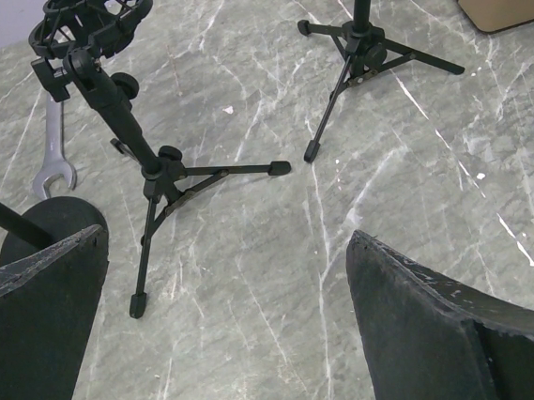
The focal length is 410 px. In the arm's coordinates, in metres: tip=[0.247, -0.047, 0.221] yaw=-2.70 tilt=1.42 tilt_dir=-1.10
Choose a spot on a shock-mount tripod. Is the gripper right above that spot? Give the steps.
Shock-mount tripod: pixel (129, 140)
Going straight down, the gripper lands at: (283, 341)
Offset right in the picture ≈ -0.098 m
Offset up in the picture ≈ 0.124 m
Picture right, in the arm's axes = (cos(yaw), sin(yaw)) = (cos(-2.70), sin(-2.70)) = (-0.904, -0.427)
Picture up, in the arm's axes = (-sin(yaw), cos(yaw)) = (0.427, -0.904)
Move = offset right × picture right + offset up × picture up = -0.098 × (-0.904, -0.427) + 0.124 × (0.427, -0.904) = (0.142, -0.070) m
New position = tip + move = (0.247, -0.047) + (0.142, -0.070) = (0.389, -0.117) m
Length of the move = √(0.142² + (-0.070)²) = 0.158 m
Lined up (within 0.02 m)? 0.158 ≥ 0.02, so no
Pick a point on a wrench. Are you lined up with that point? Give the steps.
Wrench: pixel (53, 158)
Going straight down, the gripper lands at: (283, 341)
Offset right in the picture ≈ -0.254 m
Offset up in the picture ≈ 0.202 m
Picture right, in the arm's axes = (cos(yaw), sin(yaw)) = (cos(-2.70), sin(-2.70)) = (-0.904, -0.427)
Picture up, in the arm's axes = (-sin(yaw), cos(yaw)) = (0.427, -0.904)
Move = offset right × picture right + offset up × picture up = -0.254 × (-0.904, -0.427) + 0.202 × (0.427, -0.904) = (0.316, -0.074) m
New position = tip + move = (0.247, -0.047) + (0.316, -0.074) = (0.563, -0.121) m
Length of the move = √(0.316² + (-0.074)²) = 0.325 m
Lined up (within 0.02 m)? 0.325 ≥ 0.02, so no
